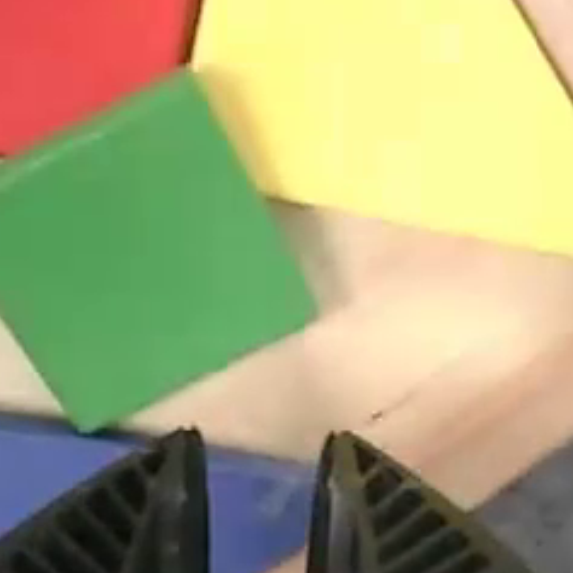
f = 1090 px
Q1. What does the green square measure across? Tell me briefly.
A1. Something like 1.4 in.

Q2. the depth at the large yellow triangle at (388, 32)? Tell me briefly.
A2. About 5.5 in from the camera.

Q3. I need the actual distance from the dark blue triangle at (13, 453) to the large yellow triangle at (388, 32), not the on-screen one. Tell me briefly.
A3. Roughly 2.9 in in a straight line.

